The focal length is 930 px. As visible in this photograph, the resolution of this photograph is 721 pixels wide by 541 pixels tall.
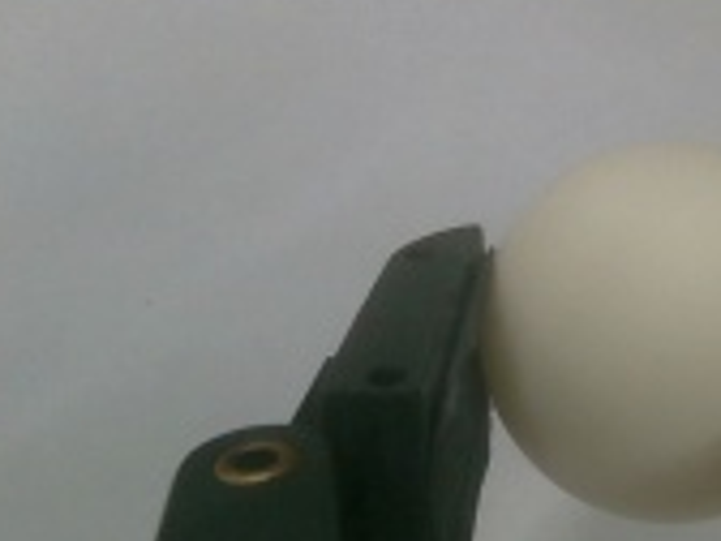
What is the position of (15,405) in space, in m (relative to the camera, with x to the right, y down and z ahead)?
(-0.059, 0.024, 0.184)

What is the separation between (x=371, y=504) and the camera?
75 millimetres

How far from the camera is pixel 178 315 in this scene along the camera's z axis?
0.641 ft

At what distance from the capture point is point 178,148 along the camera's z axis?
0.719ft

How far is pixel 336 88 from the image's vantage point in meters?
0.231

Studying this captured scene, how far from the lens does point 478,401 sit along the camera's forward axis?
0.092 m

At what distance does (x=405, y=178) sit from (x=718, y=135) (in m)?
0.083

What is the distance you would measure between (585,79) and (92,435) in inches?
5.60

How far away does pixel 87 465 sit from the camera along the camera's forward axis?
7.01 inches

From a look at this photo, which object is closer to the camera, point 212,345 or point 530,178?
point 212,345

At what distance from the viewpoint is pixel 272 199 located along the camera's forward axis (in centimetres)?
21.2

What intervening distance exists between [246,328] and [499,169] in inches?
2.72

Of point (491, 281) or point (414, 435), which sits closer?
point (414, 435)

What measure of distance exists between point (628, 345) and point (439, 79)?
16.3cm

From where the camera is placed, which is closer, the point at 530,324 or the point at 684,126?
the point at 530,324

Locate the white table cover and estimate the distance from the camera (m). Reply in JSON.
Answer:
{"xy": [53, 6], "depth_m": 0.243}

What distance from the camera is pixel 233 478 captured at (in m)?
0.071

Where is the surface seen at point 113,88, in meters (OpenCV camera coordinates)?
(-0.054, -0.042, 0.229)

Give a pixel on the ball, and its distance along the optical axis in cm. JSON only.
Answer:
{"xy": [667, 328], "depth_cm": 7.8}
